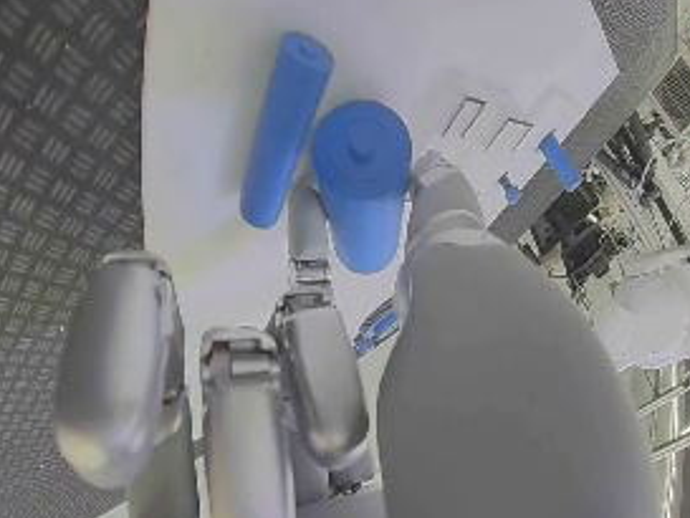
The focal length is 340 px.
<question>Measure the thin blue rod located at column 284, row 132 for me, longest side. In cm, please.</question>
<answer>about 4.8 centimeters</answer>
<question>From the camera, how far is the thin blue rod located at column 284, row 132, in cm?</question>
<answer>about 8.1 centimeters</answer>
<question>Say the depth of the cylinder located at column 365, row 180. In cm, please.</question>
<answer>about 10.7 centimeters</answer>
